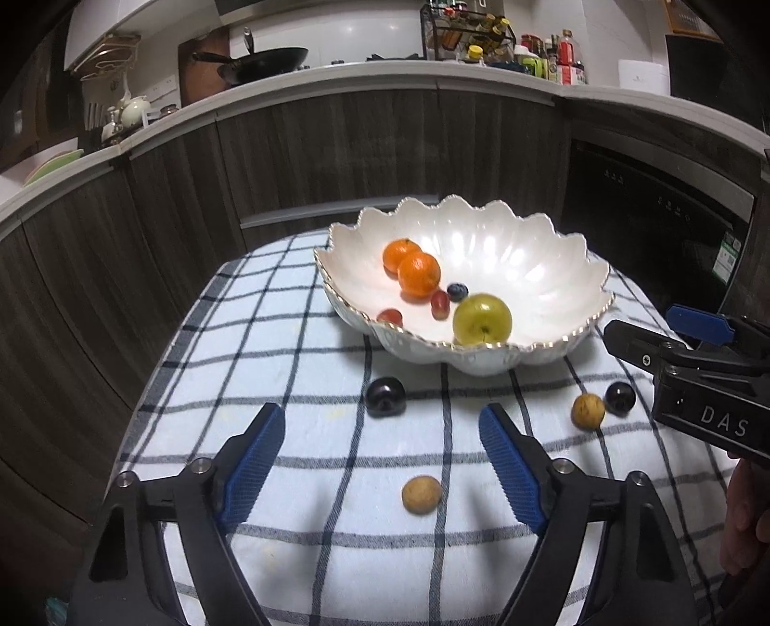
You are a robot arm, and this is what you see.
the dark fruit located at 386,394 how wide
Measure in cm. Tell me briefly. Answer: The dark fruit located at 386,394: about 2.8 centimetres.
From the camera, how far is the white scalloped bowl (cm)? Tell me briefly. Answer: Approximately 30.3 centimetres.
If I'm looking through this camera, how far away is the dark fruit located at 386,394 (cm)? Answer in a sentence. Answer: I'd say 19.5 centimetres.
